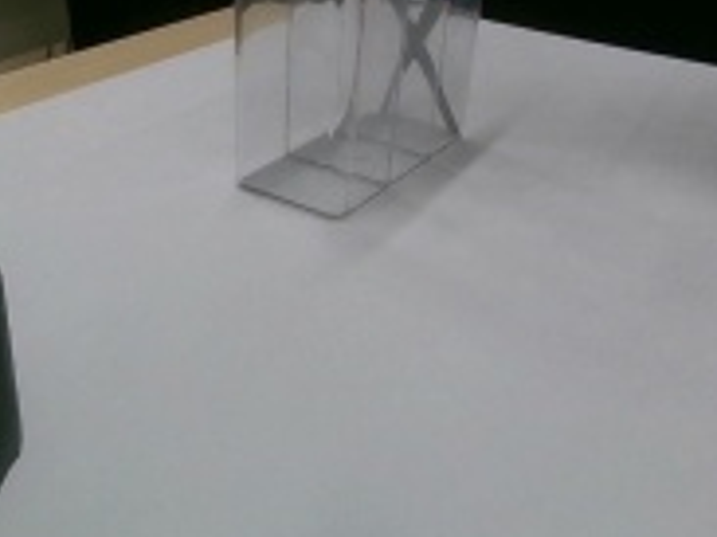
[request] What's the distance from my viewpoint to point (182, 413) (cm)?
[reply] ~25.6 centimetres
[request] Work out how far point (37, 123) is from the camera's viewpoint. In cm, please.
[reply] ~43.1 centimetres
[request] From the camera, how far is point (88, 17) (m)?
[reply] ~1.382 metres
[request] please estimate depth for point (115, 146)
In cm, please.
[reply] ~41.4 centimetres
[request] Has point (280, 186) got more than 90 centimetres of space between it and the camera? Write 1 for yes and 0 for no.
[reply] 0
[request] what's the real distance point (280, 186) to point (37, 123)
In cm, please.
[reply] ~14.9 centimetres
